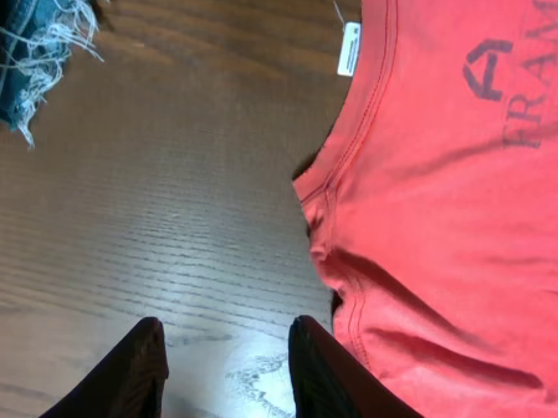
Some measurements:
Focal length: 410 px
### What lateral correction lines the TCP up with the coral-red garment seen at column 460, row 185 in millimeters? Tell me briefly.
Just about 157 mm right.

### gripper pushed 77 mm where it points... still short of the coral-red garment seen at column 460, row 185?
yes

